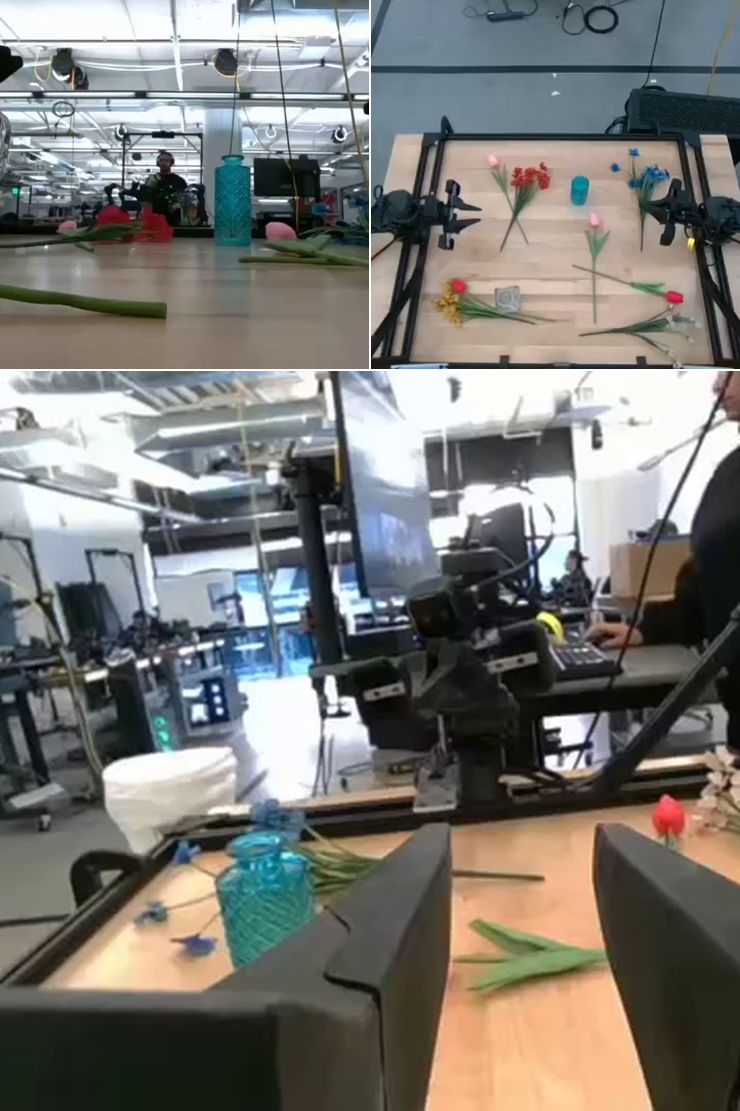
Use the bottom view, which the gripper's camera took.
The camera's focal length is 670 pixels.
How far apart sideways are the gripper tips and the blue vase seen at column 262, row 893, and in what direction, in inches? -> 4.9 to the left
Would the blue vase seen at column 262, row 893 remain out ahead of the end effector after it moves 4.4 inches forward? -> Yes
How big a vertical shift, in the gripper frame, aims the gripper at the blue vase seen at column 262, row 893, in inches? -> 5.8 down
